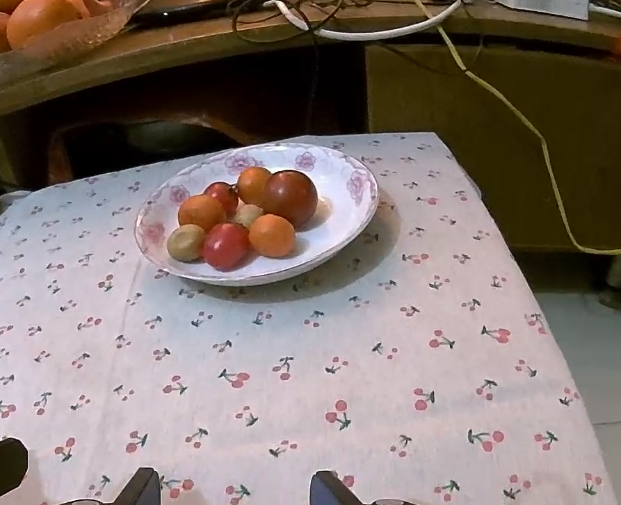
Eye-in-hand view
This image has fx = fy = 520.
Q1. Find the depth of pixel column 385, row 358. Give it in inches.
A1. about 11.2 inches

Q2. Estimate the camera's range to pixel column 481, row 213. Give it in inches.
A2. about 15.5 inches

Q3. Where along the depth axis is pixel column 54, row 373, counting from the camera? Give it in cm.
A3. about 30.2 centimetres

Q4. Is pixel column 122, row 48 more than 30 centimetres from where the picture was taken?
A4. yes

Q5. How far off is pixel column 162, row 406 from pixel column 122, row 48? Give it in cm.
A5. about 37.1 centimetres

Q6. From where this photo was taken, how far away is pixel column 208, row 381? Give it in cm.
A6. about 28.6 centimetres

